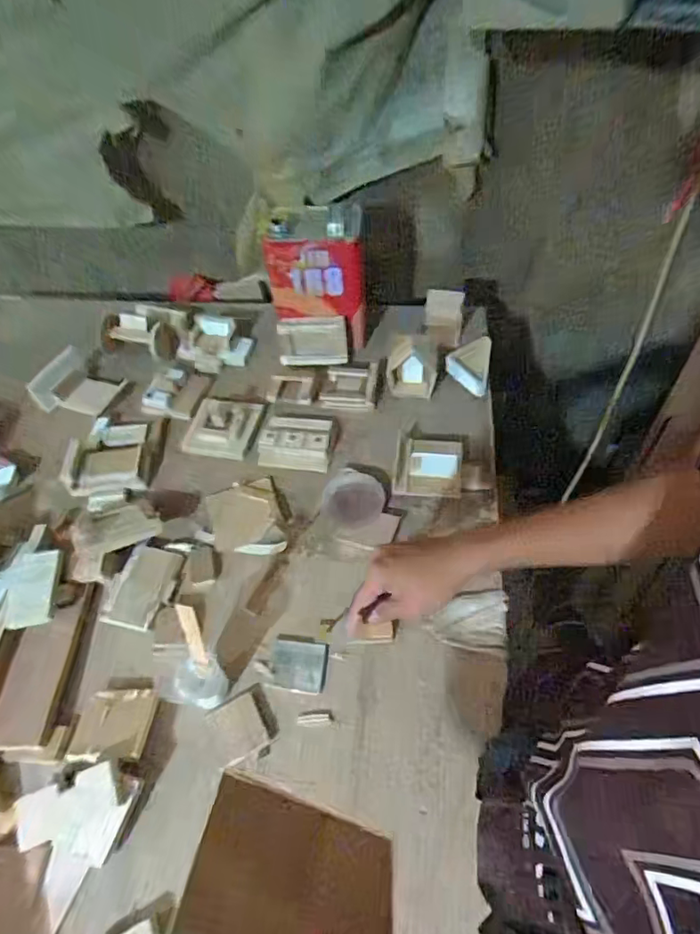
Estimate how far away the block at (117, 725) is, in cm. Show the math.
Opposite edges: (64, 757), (154, 690)
Real span ≈ 13.3 cm
Apparent span = √((154 - 64)² + (757 - 690)²) = 112 px
Focal length ≈ 520 px
Distance from the camera = focal length × real span / apparent span = 520 × 13.3 / 112 = 61.8 cm
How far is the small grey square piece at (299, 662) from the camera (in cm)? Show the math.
Opposite edges: (270, 663), (328, 663)
Real span ≈ 7.4 cm
Apparent span = 328 - 270 = 58 px
Distance from the camera = focal length × real span / apparent span = 520 × 7.4 / 58 = 66.3 cm
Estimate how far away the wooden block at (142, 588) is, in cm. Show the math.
Opposite edges: (154, 546), (128, 630)
Real span ≈ 12.7 cm
Apparent span = √((154 - 128)² + (630 - 546)²) = 88 px
Distance from the camera = focal length × real span / apparent span = 520 × 12.7 / 88 = 75.0 cm
